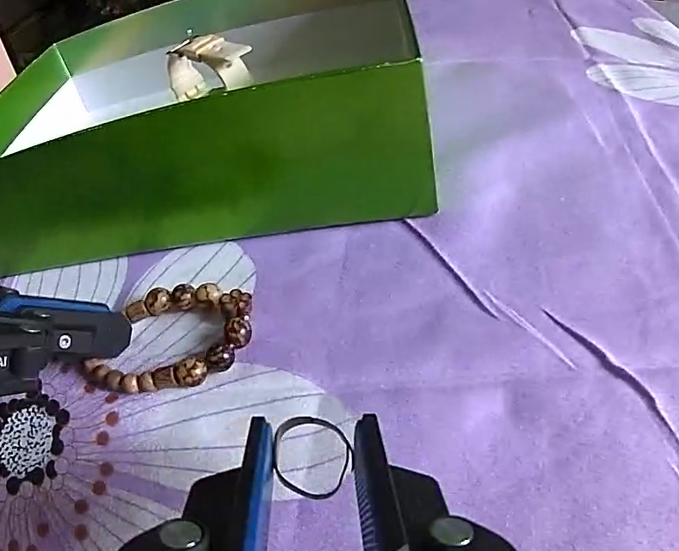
(1) How far back from the lens is the spot at column 630, row 91, in centimeters? Tell me briefly.
Solution: Somewhere near 27.9 centimeters.
(2) The spot at column 553, row 43 — depth, in centimeters? Tell me briefly.
Solution: Roughly 34.0 centimeters.
(3) From this vantage point, how far off is the spot at column 289, row 64, in centimeters? Tell me briefly.
Solution: Looks like 37.2 centimeters.
(4) Depth to the spot at column 631, row 425, please. Measure in centimeters. Tell me briefly.
Solution: Roughly 14.5 centimeters from the viewpoint.
(5) From the camera, how far is the spot at column 398, row 221, in centimeters? Answer in a sentence.
Solution: I'd say 23.1 centimeters.
(6) If I'm looking through this camera, how far away is the spot at column 376, row 132, in centimeters? Answer in a sentence.
Solution: It's 19.9 centimeters away.
(7) What distance is the spot at column 606, row 175 from the camera at, in centimeters? Tell me briefly.
Solution: 22.9 centimeters, roughly.
(8) Quick check: how far is the spot at column 606, row 175 from the spot at column 631, row 425, in centimeters? Answer in a sentence.
Solution: My estimate is 13.2 centimeters.
